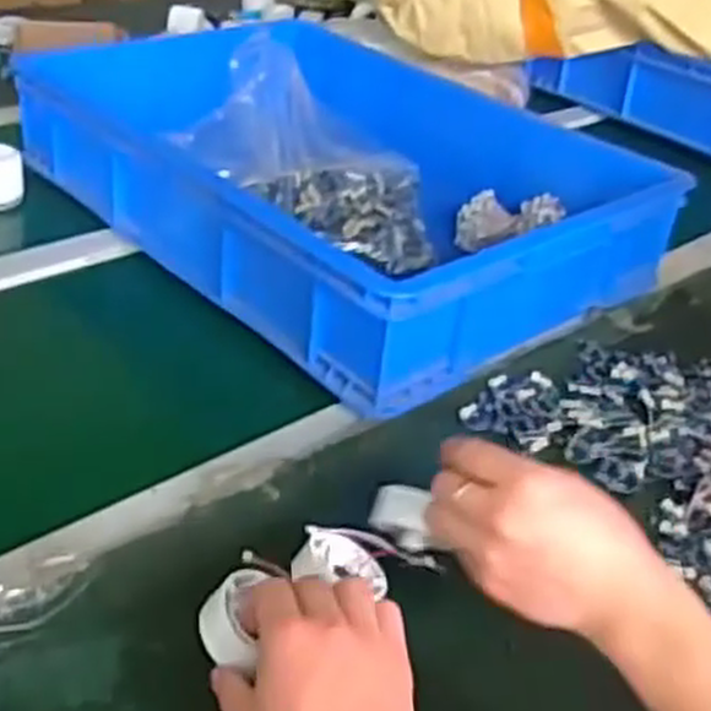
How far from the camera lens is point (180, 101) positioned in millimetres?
1016

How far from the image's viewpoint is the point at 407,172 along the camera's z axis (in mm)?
1013

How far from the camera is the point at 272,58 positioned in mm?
1035

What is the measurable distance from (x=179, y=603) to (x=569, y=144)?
64.8cm

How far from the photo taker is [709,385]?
85.7 cm

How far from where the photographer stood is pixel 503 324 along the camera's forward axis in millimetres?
834

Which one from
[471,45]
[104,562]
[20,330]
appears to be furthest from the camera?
[471,45]

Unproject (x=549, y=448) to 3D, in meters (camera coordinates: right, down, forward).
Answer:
(0.148, 0.069, 0.764)

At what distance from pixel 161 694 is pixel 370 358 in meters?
0.286

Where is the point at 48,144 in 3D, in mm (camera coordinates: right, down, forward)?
(-328, -225, 1023)

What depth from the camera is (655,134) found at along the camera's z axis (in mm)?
1372

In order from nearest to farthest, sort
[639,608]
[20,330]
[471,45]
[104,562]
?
[639,608] < [104,562] < [20,330] < [471,45]

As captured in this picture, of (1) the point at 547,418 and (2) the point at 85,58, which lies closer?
(1) the point at 547,418

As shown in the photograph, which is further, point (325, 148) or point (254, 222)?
point (325, 148)

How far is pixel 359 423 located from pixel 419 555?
0.145m

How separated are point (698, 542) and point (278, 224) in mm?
382

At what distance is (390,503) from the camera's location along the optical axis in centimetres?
63.7

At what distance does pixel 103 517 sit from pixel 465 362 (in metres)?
0.318

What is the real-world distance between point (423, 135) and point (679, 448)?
1.535 ft

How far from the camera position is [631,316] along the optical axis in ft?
3.071

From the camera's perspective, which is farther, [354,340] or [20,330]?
[20,330]

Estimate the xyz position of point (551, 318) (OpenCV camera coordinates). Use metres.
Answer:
(0.177, -0.035, 0.898)

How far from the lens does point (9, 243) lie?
1012 millimetres
